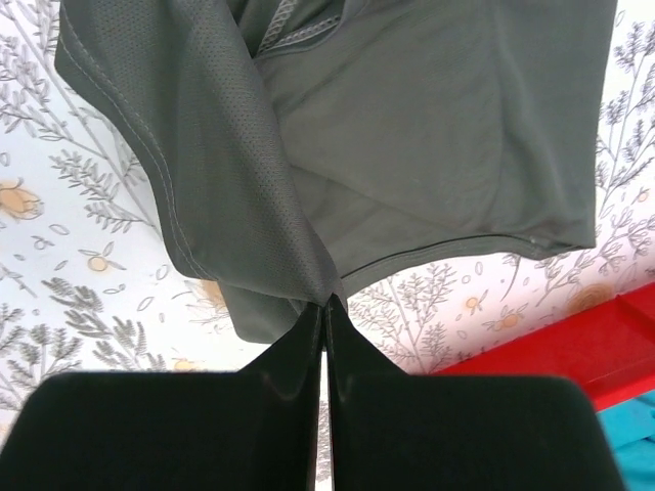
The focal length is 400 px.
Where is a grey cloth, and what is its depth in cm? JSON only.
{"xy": [325, 145], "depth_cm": 21.0}
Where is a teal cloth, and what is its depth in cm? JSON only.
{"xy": [628, 421], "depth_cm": 33.5}
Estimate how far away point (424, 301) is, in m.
0.276
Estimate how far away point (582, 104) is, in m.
0.223
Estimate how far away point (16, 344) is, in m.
0.233
